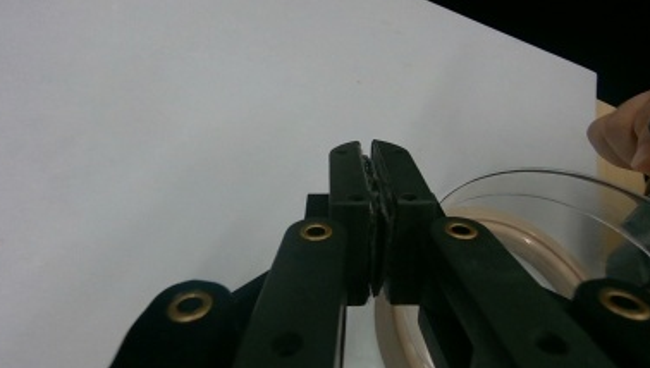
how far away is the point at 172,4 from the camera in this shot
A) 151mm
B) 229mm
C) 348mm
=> C) 348mm
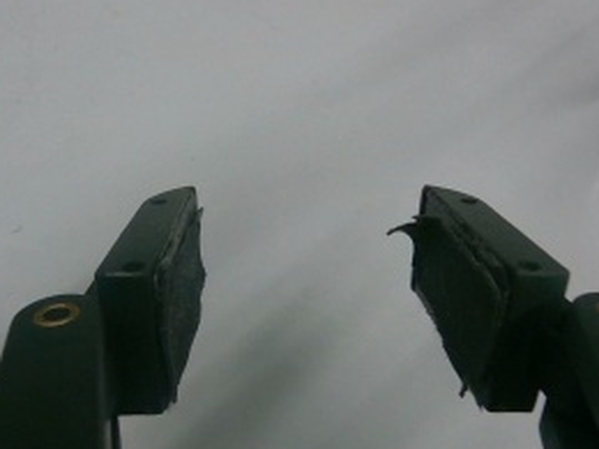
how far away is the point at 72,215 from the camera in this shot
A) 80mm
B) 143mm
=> B) 143mm
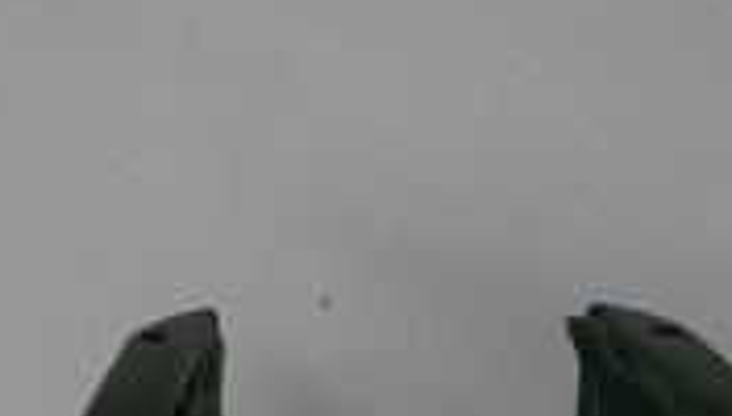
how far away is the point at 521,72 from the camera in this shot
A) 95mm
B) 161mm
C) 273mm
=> B) 161mm
